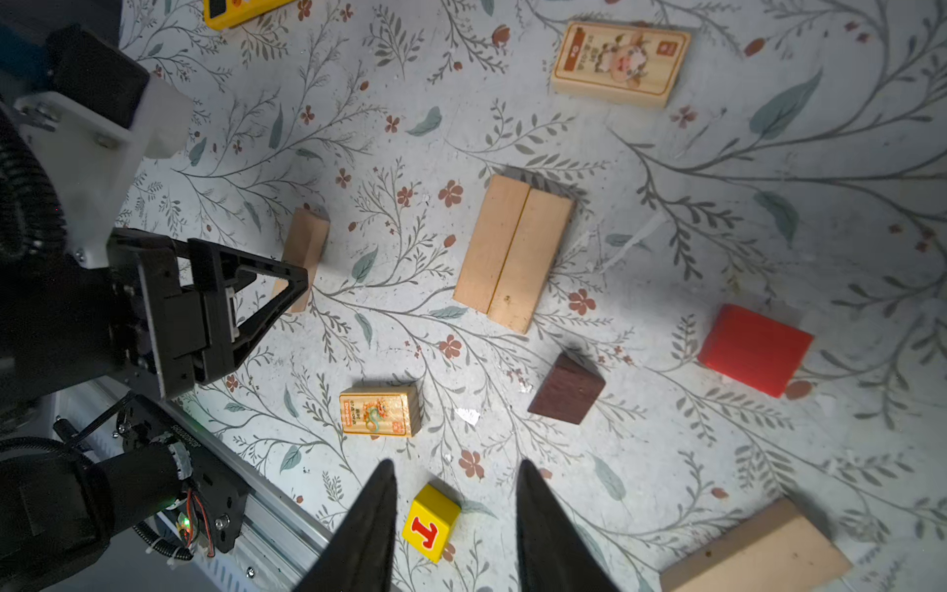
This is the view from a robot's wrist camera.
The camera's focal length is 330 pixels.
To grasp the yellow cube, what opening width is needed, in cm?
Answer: 3.0 cm
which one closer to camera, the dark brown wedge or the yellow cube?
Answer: the dark brown wedge
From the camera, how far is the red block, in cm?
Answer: 14.9 cm
